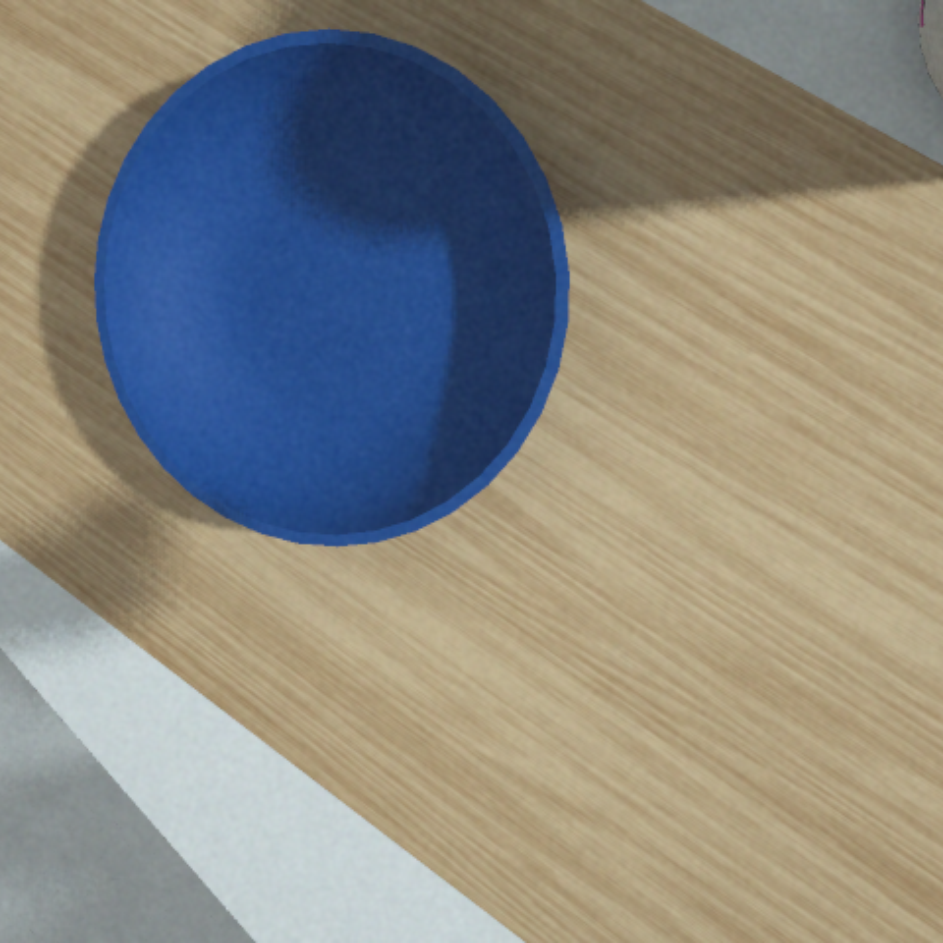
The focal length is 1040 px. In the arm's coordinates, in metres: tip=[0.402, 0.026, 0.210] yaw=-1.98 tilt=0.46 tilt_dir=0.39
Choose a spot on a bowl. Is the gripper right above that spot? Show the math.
Bowl: at (332, 287)
Where the gripper would land: (613, 441)
Error right in the image ≈ -0.074 m
Error up in the image ≈ 0.035 m
Image right, in the arm's axes = (cos(yaw), sin(yaw)) = (cos(-1.98), sin(-1.98)) = (-0.398, -0.917)
Image up, in the arm's axes = (-sin(yaw), cos(yaw)) = (0.917, -0.398)
Move = error right × image right + error up × image up = -0.074 × (-0.398, -0.917) + 0.035 × (0.917, -0.398) = (0.062, 0.054) m
New position = tip + move = (0.402, 0.026) + (0.062, 0.054) = (0.464, 0.080) m
Length of the move = √(0.062² + 0.054²) = 0.082 m
Lined up (within 0.02 m)? 0.082 ≥ 0.02, so no
